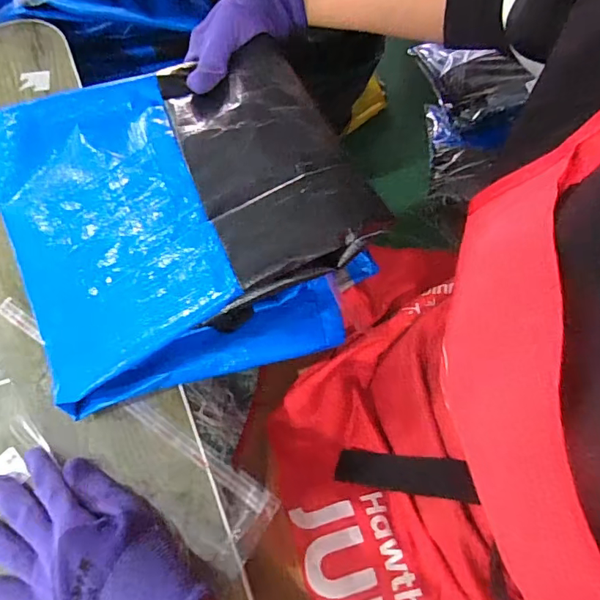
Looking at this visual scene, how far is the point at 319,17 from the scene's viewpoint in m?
0.43

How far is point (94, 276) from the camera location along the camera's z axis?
1.208 feet

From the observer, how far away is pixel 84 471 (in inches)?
14.92

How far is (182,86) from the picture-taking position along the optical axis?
0.40m

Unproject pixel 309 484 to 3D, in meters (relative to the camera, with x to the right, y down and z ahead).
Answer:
(0.008, 0.177, 0.483)

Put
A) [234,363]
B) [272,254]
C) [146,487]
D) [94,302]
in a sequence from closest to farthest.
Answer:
[272,254] → [94,302] → [234,363] → [146,487]

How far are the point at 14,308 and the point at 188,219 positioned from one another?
0.668ft

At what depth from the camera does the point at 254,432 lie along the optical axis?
1.756ft

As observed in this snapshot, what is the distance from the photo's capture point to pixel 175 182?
35.2 cm

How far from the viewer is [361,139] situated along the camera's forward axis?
3.860 feet

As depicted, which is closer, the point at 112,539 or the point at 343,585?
the point at 112,539

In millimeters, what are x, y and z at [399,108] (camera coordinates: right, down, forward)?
(243, -471, 1180)

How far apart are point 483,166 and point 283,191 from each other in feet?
2.46

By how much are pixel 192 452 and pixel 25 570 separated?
0.14 metres

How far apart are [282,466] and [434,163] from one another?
745 millimetres

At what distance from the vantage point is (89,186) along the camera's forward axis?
0.38 m

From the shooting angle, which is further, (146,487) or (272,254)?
(146,487)

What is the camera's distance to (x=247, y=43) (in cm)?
40.7

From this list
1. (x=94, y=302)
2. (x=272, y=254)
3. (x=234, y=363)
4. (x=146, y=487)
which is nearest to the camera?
(x=272, y=254)

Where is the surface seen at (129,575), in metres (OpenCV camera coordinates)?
(-0.113, 0.181, 0.328)

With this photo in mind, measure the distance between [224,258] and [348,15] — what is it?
0.27 metres

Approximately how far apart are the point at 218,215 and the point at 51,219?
0.15 metres

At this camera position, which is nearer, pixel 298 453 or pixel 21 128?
pixel 21 128
